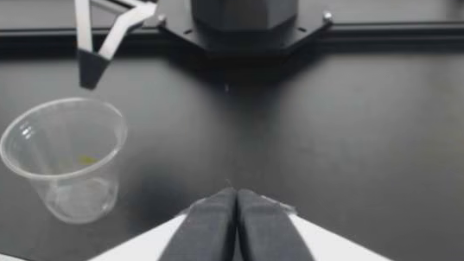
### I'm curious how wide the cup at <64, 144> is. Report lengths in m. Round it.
0.10 meters

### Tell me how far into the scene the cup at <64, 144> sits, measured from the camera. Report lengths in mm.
464 millimeters

